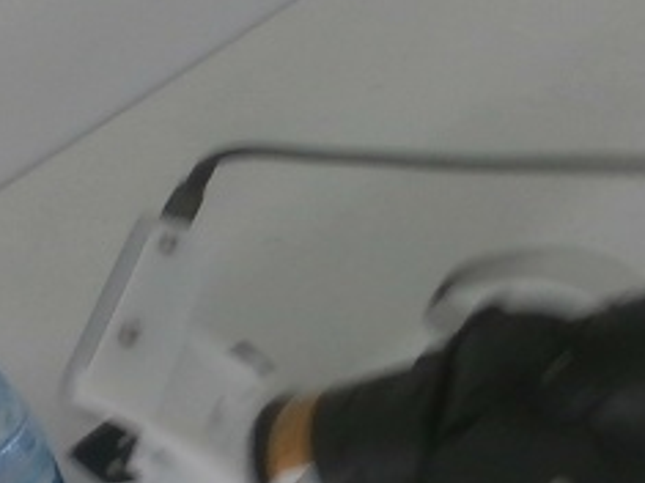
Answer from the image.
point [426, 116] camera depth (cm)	73
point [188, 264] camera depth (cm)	45
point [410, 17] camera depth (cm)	79
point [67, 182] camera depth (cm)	72
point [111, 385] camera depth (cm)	41
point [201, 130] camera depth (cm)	74
